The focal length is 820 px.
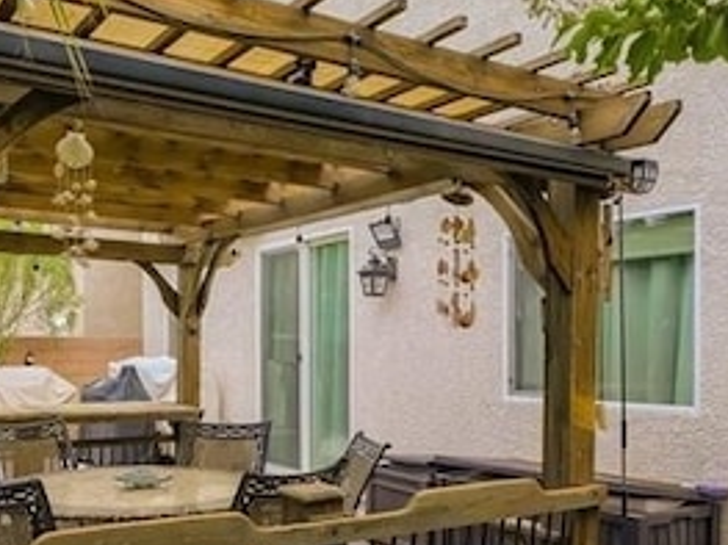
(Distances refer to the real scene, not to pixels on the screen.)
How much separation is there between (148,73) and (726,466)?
170 inches

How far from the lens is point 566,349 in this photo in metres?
3.81

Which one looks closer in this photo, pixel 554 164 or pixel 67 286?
pixel 554 164

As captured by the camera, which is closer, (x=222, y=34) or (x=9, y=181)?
(x=222, y=34)

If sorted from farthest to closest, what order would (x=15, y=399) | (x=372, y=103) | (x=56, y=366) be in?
(x=56, y=366) > (x=15, y=399) > (x=372, y=103)

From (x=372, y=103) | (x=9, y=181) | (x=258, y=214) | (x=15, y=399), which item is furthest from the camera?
(x=15, y=399)

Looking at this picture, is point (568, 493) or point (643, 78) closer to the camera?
point (643, 78)

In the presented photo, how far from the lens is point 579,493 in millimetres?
3675

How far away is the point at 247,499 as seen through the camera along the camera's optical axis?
366 cm

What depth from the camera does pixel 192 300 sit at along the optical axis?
7108mm

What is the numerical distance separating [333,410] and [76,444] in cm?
277

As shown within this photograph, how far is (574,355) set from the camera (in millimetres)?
3808

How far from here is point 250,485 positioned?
12.0 ft

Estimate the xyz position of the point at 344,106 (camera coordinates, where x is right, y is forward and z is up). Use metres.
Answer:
(-0.08, 3.19, 0.63)

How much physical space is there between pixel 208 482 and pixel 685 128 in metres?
3.83

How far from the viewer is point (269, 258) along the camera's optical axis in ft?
31.9

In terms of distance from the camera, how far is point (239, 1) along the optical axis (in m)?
2.80

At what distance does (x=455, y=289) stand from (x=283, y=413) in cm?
321

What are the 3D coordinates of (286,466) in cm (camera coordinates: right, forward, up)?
(-90, 914, -222)

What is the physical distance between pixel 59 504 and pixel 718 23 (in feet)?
11.9

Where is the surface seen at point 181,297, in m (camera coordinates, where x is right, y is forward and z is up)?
(-1.64, 7.19, -0.23)

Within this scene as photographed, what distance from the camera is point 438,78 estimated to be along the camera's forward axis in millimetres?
3306

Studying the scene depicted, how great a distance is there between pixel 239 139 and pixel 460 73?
956 millimetres
